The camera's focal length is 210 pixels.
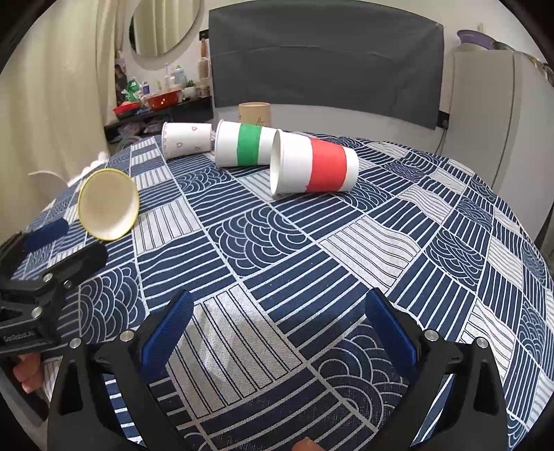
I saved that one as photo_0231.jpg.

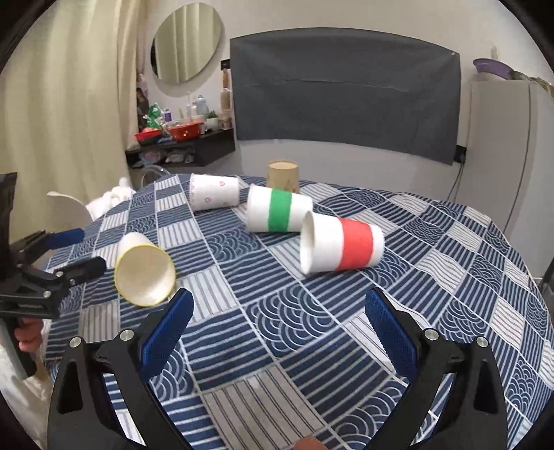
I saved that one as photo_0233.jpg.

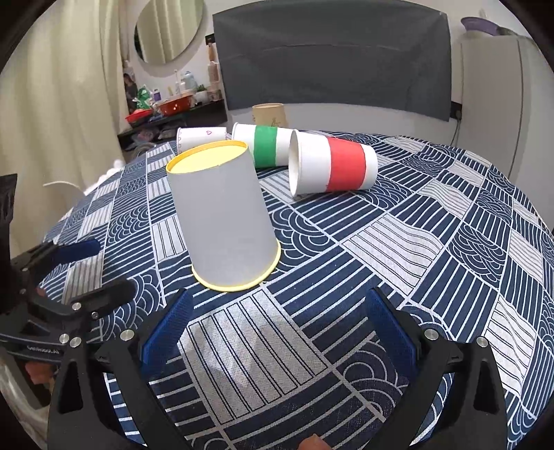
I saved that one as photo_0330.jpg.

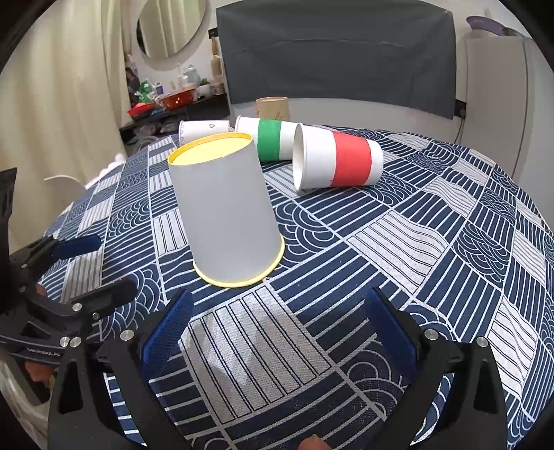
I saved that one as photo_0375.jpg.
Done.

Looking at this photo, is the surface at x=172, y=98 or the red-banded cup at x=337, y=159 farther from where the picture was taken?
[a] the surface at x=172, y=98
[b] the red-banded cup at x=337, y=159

a

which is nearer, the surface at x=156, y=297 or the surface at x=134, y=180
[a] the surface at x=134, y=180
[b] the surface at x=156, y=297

b

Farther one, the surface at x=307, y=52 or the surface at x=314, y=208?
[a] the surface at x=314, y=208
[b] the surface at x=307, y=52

b

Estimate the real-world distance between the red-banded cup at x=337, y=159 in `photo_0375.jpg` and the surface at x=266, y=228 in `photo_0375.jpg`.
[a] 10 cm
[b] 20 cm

a

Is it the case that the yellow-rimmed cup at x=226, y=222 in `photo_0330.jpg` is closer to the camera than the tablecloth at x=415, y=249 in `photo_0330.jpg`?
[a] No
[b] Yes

b

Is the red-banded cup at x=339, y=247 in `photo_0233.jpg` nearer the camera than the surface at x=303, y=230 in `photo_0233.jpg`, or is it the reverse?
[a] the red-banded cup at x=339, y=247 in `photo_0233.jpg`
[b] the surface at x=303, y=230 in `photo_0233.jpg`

a

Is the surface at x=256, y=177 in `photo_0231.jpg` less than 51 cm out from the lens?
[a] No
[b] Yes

b

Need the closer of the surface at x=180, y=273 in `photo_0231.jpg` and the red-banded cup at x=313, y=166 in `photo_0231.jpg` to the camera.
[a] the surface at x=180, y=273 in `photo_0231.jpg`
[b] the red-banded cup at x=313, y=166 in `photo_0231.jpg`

a

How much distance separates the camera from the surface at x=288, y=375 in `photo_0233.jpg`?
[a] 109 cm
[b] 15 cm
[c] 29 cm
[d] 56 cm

b

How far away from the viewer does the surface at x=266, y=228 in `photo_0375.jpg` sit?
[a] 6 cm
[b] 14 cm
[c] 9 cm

b

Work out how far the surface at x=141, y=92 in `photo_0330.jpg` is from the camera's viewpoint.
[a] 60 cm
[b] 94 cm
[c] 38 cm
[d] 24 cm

b

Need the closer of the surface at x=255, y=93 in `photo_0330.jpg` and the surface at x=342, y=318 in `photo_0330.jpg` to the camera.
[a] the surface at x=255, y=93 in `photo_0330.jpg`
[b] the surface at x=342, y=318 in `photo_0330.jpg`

b

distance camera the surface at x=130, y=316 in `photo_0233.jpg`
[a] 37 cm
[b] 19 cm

b

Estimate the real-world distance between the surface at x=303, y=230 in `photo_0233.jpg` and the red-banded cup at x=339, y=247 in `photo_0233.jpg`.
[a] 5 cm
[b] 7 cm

b

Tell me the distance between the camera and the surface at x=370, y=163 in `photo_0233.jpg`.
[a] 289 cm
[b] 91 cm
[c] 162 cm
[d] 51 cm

b

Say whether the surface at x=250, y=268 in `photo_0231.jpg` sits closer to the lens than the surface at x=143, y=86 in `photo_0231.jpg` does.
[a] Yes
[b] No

a

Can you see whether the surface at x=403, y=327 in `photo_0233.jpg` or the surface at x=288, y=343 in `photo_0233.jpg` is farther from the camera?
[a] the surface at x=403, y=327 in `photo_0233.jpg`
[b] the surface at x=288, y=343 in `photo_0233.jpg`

b

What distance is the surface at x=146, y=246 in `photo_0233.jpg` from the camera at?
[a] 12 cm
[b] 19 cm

b

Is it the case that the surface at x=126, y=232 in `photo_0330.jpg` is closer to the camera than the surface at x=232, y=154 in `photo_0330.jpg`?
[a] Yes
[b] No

b

